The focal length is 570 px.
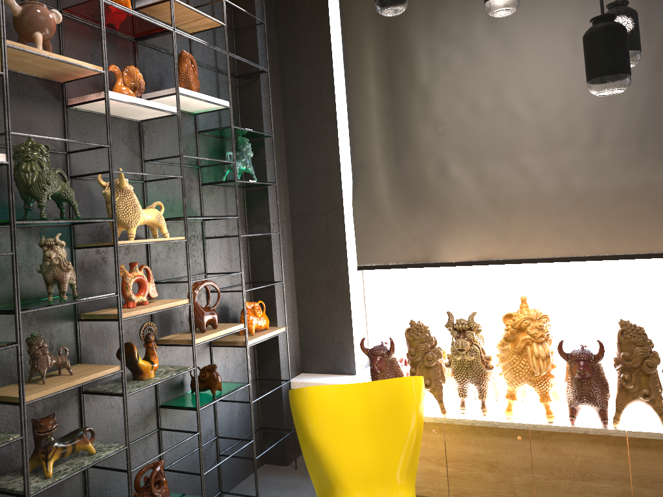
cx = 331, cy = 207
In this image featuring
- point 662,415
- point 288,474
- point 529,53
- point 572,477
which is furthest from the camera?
point 288,474

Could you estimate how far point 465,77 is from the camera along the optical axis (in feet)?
12.3

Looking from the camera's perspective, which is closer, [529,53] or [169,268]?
[169,268]

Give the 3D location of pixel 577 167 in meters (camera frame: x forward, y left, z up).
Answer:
(3.46, -1.49, 0.24)

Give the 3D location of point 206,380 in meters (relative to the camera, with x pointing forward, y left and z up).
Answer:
(3.25, 0.71, -0.99)

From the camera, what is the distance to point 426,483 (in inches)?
127

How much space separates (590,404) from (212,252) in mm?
2308

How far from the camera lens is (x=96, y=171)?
2853 mm

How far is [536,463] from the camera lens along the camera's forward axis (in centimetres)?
298

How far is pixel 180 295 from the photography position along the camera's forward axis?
336 cm

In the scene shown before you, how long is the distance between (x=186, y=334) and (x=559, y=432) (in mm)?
2048

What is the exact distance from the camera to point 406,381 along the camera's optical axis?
2.67m

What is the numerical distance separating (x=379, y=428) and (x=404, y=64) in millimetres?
2367

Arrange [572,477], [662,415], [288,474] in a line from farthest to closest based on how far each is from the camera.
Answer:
[288,474] → [572,477] → [662,415]

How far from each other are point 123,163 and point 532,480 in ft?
8.89

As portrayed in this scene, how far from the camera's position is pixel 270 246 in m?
4.00

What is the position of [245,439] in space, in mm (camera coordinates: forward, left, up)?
(3461, 518, -1403)

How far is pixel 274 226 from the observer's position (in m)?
4.05

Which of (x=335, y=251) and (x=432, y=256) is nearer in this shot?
(x=432, y=256)

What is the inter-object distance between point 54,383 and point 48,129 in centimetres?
112

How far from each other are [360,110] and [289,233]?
1.04 m

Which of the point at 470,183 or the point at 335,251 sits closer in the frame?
the point at 470,183

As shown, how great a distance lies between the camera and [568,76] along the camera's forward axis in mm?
3486
